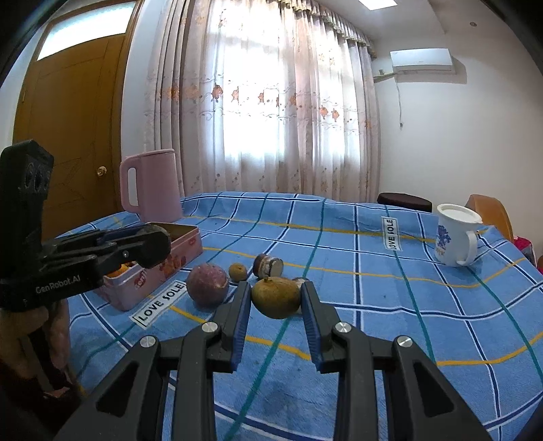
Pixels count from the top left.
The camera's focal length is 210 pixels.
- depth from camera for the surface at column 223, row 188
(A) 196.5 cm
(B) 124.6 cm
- (B) 124.6 cm
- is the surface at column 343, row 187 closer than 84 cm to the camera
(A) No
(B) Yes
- (A) No
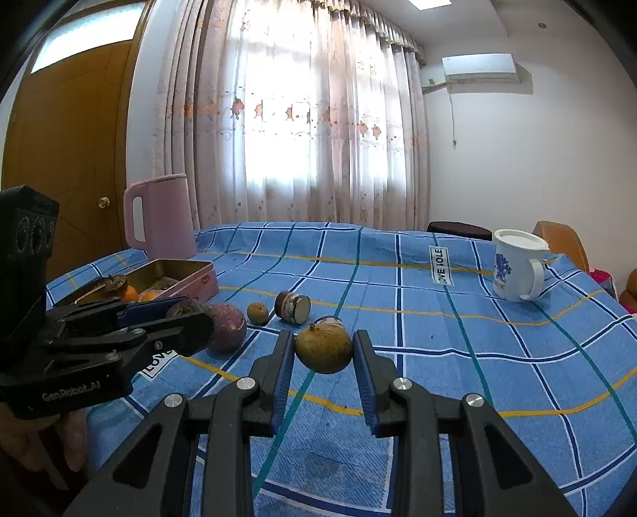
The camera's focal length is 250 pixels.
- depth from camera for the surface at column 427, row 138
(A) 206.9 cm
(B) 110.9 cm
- (A) 206.9 cm
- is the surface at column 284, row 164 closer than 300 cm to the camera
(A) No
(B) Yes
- (B) Yes
